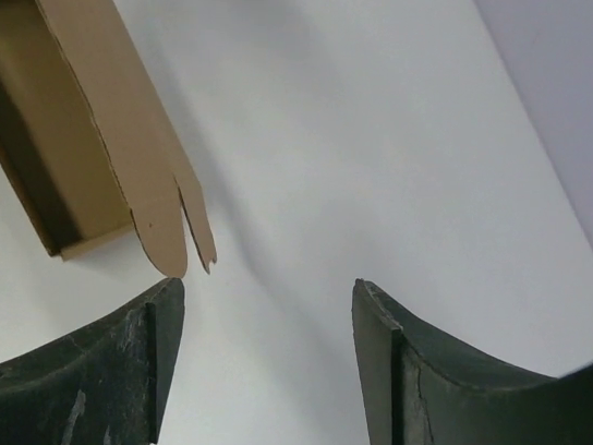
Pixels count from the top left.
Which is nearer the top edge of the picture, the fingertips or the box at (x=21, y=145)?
the box at (x=21, y=145)

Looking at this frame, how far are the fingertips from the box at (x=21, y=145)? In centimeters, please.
25.0

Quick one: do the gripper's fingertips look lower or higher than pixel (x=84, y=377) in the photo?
higher

